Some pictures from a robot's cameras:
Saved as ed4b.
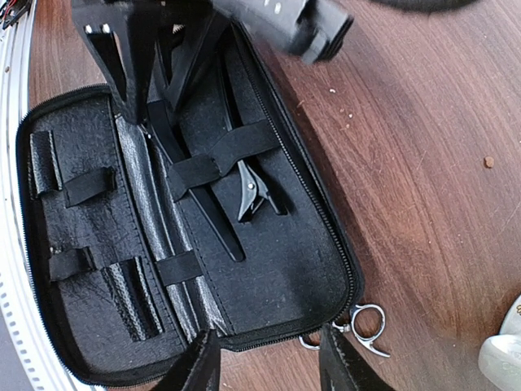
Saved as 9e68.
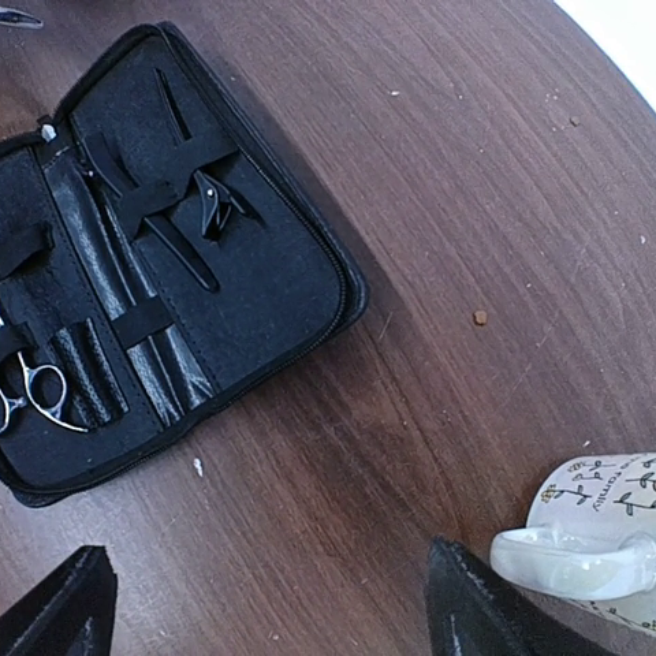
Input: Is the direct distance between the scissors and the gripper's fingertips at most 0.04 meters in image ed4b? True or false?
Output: False
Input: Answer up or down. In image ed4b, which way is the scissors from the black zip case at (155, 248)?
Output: Down
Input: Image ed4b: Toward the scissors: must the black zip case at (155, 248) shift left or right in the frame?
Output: Right
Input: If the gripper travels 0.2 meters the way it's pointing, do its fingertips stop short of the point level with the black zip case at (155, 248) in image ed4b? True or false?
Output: False
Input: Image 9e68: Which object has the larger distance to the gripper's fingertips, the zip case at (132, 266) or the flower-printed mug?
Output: The zip case
